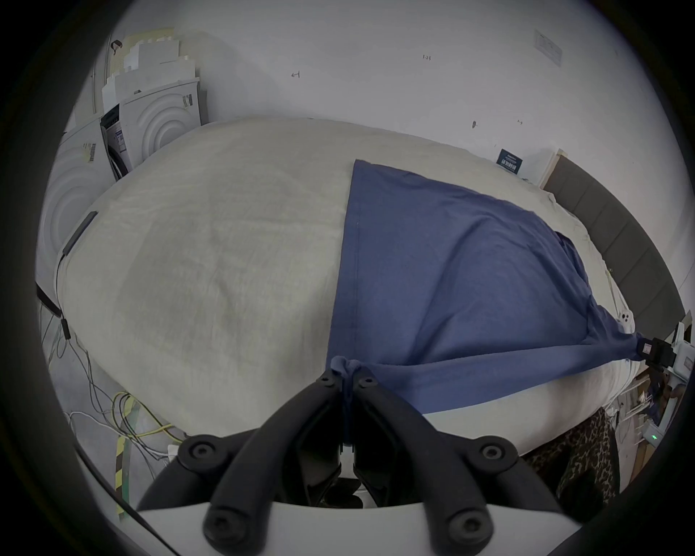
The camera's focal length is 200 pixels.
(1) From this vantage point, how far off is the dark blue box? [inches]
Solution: 33.6
